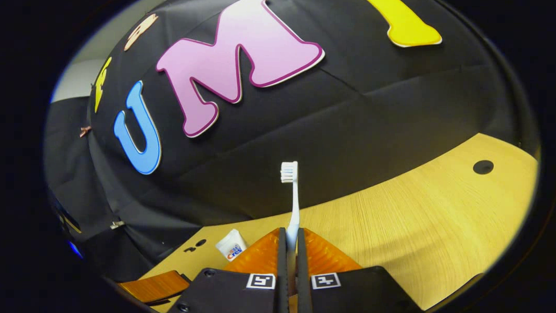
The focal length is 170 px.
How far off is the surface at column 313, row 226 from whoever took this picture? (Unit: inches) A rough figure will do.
13 in

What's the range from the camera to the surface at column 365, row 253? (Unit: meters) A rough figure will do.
0.18 m

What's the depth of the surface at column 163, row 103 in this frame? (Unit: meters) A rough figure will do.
0.34 m

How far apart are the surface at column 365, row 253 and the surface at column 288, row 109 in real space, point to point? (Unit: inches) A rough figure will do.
12 in

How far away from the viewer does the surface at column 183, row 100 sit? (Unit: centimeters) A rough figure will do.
32 cm

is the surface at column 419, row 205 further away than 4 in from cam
yes

